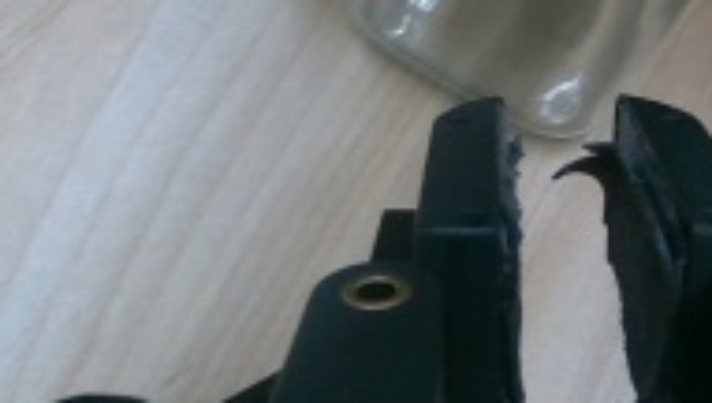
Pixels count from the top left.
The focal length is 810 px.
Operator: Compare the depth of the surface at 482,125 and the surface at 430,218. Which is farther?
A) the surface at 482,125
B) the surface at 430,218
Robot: A
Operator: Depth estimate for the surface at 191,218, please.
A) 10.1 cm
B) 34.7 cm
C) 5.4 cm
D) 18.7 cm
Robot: D
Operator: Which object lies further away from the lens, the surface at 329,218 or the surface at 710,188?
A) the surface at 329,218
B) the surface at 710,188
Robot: A
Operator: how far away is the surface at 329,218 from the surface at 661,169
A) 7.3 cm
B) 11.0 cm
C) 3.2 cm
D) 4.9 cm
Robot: B
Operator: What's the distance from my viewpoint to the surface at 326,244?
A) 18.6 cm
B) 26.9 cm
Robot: A
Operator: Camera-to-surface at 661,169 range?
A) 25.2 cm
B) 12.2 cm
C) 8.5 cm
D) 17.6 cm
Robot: C
